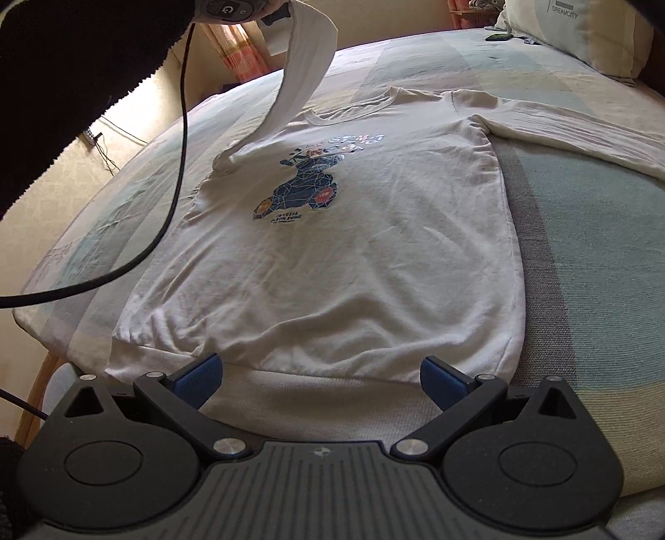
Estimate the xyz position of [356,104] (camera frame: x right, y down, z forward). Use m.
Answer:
(0.060, -0.313, 0.471)

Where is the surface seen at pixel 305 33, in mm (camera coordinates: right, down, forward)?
(-21, -329, 305)

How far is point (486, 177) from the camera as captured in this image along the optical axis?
0.786 feet

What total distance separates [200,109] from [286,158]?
4.318 ft

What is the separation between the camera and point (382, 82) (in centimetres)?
53.0

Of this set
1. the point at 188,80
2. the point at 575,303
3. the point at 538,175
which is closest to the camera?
the point at 575,303

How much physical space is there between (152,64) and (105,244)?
518 mm

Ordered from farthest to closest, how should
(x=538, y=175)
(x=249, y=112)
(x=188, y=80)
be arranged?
(x=188, y=80)
(x=249, y=112)
(x=538, y=175)

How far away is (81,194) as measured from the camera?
1446 millimetres

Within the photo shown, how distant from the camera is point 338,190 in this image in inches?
12.15

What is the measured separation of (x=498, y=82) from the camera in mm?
389

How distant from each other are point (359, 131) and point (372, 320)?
0.312 metres

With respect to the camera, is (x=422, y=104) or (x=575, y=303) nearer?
(x=575, y=303)

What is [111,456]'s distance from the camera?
0.146ft

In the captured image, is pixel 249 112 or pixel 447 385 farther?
pixel 249 112

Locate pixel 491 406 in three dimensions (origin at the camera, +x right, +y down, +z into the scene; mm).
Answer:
(46, 33, 71)

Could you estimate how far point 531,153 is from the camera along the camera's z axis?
0.245 m

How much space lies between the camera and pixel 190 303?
0.284 meters

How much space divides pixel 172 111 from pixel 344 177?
8.368 feet

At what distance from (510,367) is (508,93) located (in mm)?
450

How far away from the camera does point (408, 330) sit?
0.185 metres

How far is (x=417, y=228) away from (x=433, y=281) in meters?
0.055

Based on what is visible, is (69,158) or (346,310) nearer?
(346,310)
